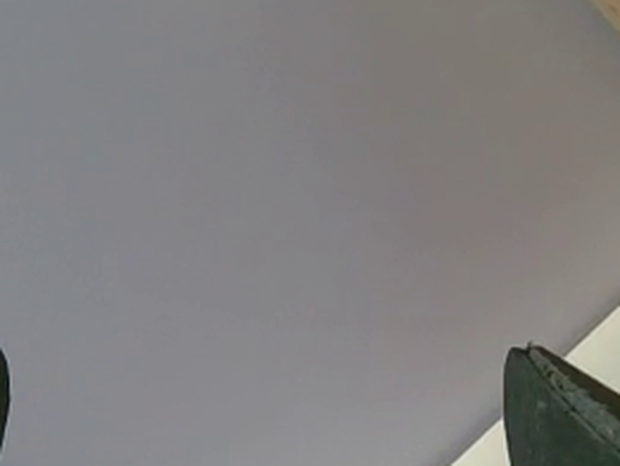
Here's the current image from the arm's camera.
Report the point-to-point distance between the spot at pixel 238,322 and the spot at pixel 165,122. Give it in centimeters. In the real scene, the spot at pixel 238,322 and the spot at pixel 165,122 are separated by 17.3 cm, point to point.
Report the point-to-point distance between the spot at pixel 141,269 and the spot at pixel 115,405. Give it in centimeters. In the real scene, the spot at pixel 141,269 and the spot at pixel 115,405 are separated by 12.1 cm, point to point.
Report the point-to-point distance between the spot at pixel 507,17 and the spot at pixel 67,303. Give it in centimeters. In the real scene, the spot at pixel 507,17 and the spot at pixel 67,303 are separated by 41.1 cm, point to point.
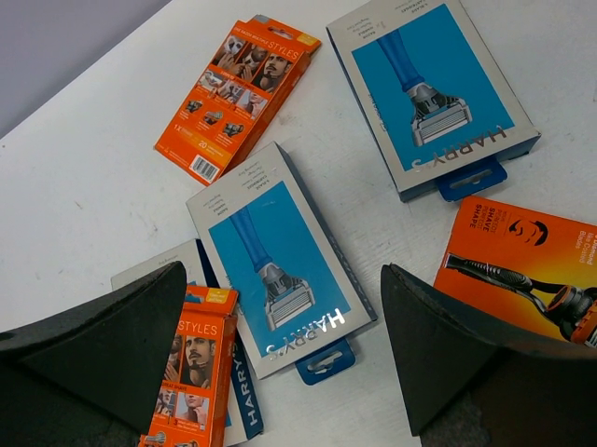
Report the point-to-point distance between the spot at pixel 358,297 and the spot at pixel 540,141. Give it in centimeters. In the real scene, the spot at pixel 358,297 and the spot at pixel 540,141 are separated by 20.1 cm, point to point.
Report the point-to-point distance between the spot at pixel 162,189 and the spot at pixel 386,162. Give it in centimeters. In the real scene, the spot at pixel 162,189 and the spot at pixel 386,162 are separated by 26.3 cm, point to point.
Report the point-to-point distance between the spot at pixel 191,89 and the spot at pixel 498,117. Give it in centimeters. In the real scene, the spot at pixel 191,89 and the spot at pixel 498,117 are separated by 31.1 cm, point to point.
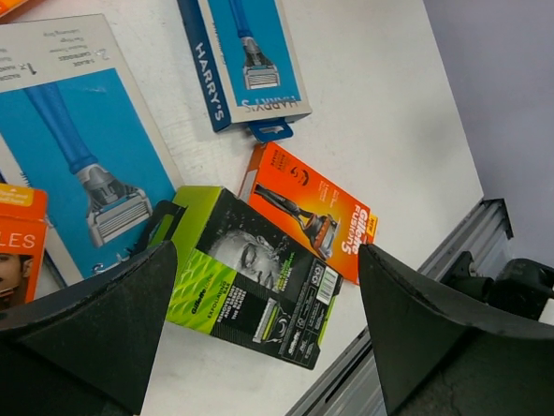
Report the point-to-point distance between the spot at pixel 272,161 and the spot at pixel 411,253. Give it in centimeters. In the real scene, the spot at pixel 272,161 and the spot at pixel 411,253 are separated by 30.6 cm, point to point.
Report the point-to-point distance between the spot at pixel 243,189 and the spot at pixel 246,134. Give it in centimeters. In the real scene, the spot at pixel 243,189 and the spot at pixel 246,134 are separated by 6.3 cm, point to point.
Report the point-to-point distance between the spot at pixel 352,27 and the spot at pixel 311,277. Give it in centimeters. In the real scene, the spot at pixel 352,27 and the spot at pixel 311,277 are separated by 39.6 cm, point to point.
